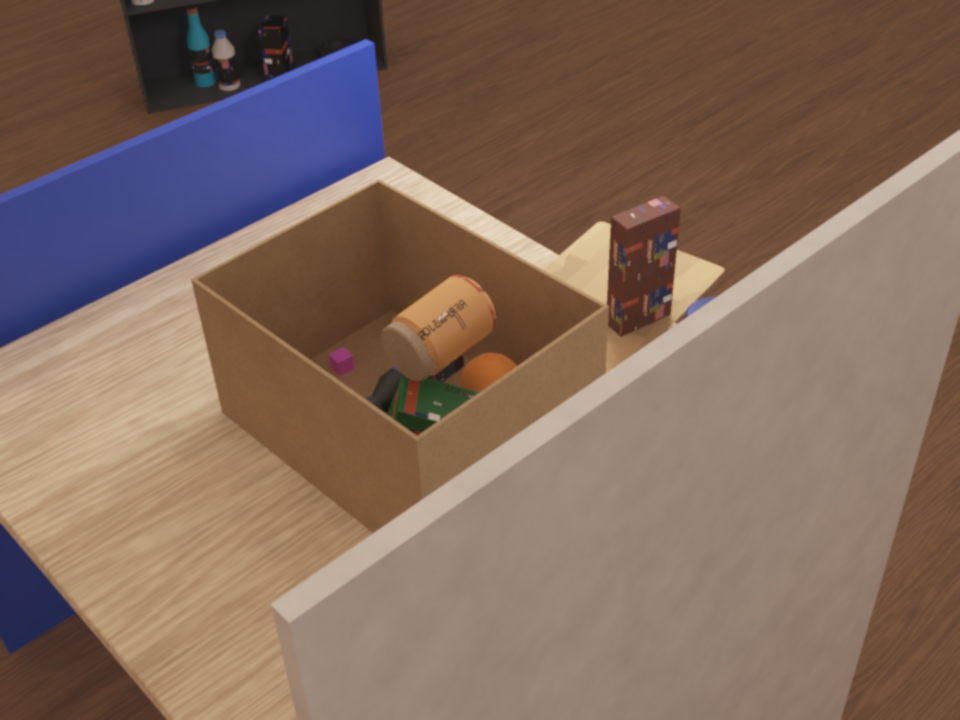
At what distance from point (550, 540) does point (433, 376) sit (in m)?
0.577

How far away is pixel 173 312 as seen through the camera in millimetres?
1764

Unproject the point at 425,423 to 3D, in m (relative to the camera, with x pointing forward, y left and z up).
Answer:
(1.388, 0.062, -0.073)

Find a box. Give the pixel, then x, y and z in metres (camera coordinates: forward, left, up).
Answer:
[642,265], at (1.626, -0.218, 0.127)

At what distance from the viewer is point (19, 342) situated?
67.81 inches

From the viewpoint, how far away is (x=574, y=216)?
2.975 m

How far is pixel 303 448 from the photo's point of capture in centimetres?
145.9

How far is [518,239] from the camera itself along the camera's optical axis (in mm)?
1875

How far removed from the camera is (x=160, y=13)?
11.348 feet

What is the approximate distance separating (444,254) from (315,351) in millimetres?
239

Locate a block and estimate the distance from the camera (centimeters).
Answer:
[341, 361], 162.9 centimeters

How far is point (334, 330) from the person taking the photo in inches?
66.09

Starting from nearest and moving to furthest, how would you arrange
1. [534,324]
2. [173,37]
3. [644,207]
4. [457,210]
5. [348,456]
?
1. [348,456]
2. [534,324]
3. [644,207]
4. [457,210]
5. [173,37]

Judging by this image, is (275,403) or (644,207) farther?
(644,207)

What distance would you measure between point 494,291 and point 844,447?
1.562 feet

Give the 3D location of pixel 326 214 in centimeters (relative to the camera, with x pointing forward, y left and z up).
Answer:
(156.4, 19.8, 18.8)

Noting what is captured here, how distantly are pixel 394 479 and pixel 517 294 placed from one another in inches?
12.31

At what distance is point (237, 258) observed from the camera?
148.7cm

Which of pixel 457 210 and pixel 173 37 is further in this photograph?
pixel 173 37
